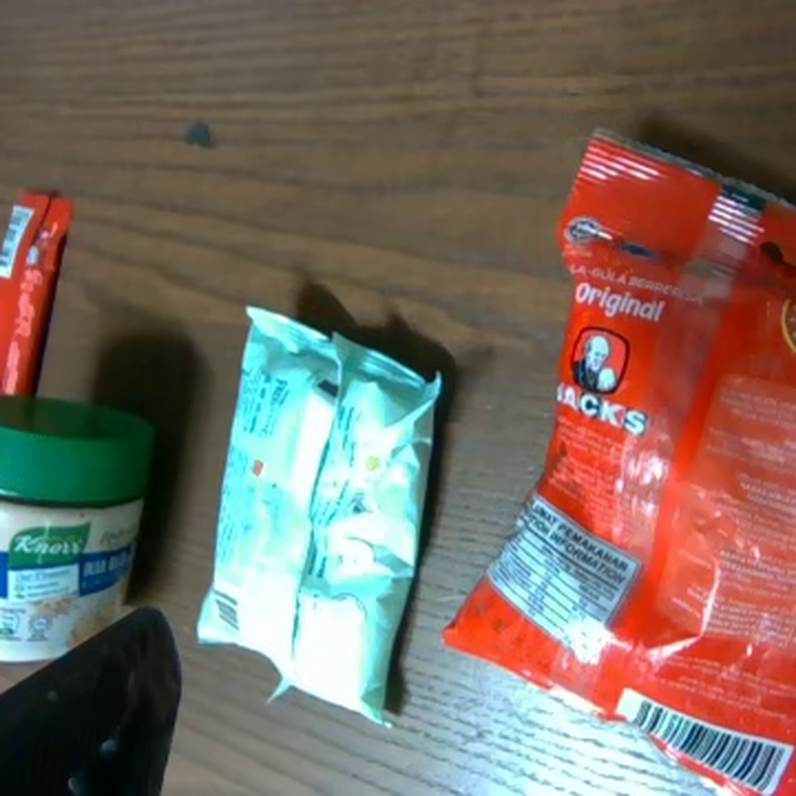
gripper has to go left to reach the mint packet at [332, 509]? yes
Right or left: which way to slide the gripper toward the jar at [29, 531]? left
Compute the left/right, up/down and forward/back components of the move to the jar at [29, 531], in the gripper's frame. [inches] left 6.1 in, then down 2.8 in, then forward 5.0 in
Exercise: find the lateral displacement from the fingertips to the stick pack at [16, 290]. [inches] left 8.4 in
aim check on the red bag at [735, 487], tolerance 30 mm no
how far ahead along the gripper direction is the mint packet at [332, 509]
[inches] around 4.9 in
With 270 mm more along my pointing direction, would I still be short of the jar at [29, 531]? no
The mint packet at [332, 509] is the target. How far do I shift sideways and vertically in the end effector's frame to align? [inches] left 2.0 in, then down 2.4 in
